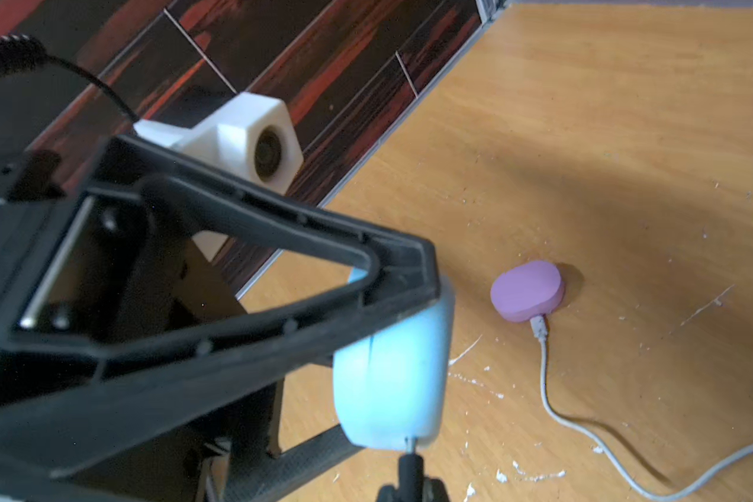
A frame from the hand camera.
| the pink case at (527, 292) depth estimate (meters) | 0.329 |
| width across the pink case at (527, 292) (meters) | 0.057 |
